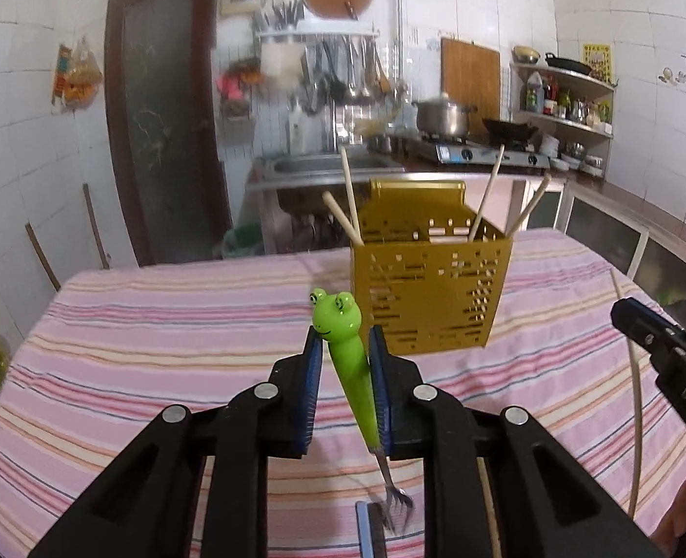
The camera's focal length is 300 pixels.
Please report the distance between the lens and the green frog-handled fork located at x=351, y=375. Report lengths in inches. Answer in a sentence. In this image, the depth of the green frog-handled fork located at x=351, y=375 is roughly 4.5 inches.
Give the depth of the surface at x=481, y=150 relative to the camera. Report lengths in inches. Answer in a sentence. The z-distance from the camera to the surface at x=481, y=150 is 43.6 inches.
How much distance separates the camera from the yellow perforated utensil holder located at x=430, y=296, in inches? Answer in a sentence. The yellow perforated utensil holder located at x=430, y=296 appears at a camera distance of 10.8 inches.
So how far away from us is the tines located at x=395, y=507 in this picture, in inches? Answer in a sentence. Relative to the camera, the tines located at x=395, y=507 sits at a depth of 6.9 inches.
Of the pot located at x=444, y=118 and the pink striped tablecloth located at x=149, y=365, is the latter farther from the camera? No.
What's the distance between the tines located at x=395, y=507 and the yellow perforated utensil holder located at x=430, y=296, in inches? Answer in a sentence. Between the tines located at x=395, y=507 and the yellow perforated utensil holder located at x=430, y=296, the distance is 7.4 inches.
